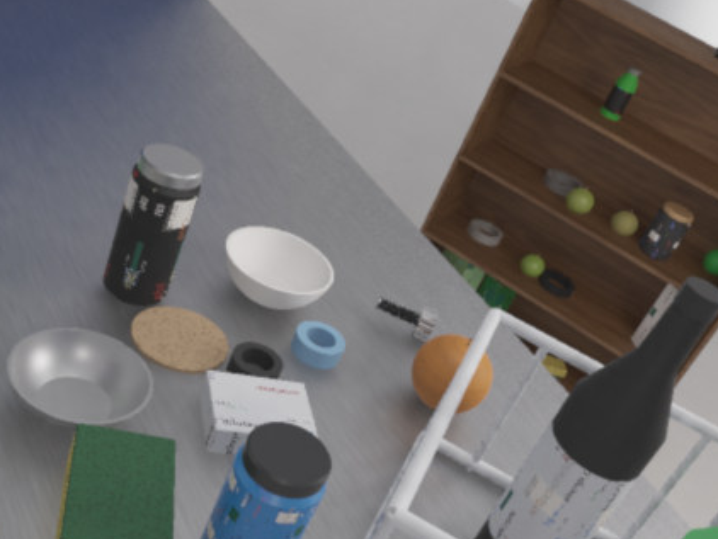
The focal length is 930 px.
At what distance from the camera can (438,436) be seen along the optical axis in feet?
2.04

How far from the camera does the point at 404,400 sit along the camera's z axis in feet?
3.03

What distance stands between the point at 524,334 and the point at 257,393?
235 mm

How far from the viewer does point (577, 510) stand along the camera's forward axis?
69.2 centimetres

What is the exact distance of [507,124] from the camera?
2625 mm

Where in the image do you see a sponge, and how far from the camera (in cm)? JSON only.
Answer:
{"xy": [116, 510], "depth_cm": 62.7}

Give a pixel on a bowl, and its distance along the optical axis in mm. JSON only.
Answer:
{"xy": [79, 378], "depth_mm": 771}

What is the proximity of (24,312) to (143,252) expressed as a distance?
116 mm

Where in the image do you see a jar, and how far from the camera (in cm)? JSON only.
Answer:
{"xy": [152, 225], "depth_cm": 83.4}

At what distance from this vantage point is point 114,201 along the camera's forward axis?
3.367 feet

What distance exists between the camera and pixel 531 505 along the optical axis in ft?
2.33

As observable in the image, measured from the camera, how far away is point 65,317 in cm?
83.6

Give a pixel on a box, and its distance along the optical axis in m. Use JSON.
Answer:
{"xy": [249, 407], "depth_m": 0.785}

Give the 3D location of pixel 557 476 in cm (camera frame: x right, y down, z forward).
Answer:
(14.8, 15.5, 69.0)

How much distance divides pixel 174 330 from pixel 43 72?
0.52 metres

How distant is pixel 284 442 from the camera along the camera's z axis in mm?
623

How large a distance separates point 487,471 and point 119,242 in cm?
40.0

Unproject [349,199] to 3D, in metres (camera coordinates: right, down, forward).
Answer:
(-0.012, -0.093, 1.248)
